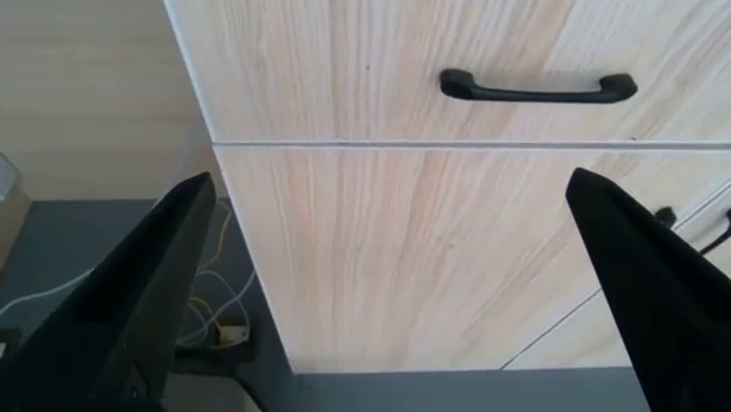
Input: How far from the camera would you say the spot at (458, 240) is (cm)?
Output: Its depth is about 51.6cm.
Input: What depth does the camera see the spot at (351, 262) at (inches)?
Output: Its depth is about 21.3in.
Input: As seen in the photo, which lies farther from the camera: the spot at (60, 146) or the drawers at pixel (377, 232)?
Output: The farther one is the spot at (60, 146).
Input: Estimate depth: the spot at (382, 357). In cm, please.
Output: Its depth is about 90.2cm.
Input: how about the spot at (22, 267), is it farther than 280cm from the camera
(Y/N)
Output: N
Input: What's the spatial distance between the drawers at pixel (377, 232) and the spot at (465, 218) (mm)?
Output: ~93mm
